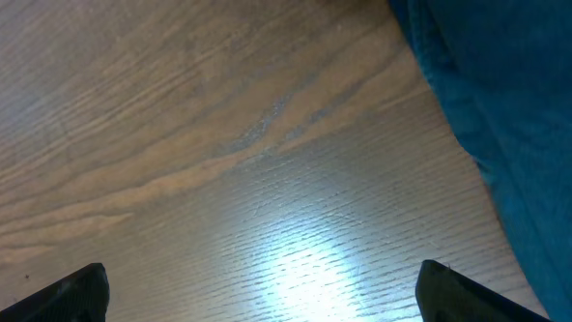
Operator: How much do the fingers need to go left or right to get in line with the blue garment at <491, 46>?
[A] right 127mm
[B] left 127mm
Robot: [A]
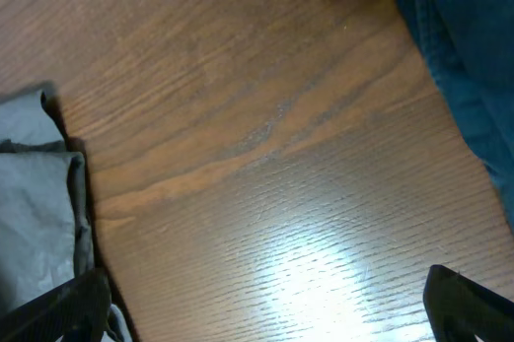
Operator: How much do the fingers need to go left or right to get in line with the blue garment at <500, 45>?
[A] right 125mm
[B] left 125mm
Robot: [A]
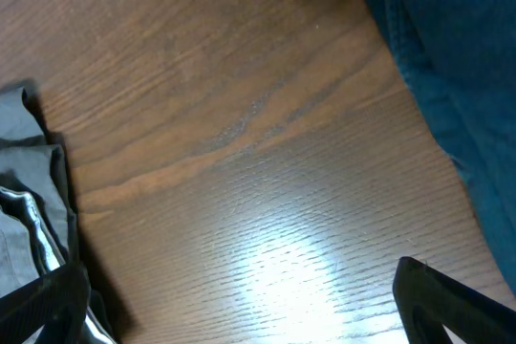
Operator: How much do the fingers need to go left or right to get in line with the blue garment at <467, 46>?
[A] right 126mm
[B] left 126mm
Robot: [A]
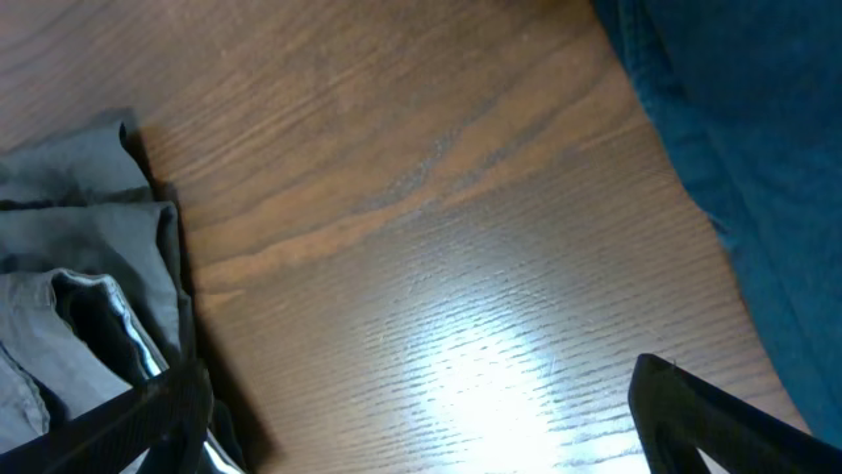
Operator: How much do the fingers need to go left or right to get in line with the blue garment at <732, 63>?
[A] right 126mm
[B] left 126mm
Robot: [A]
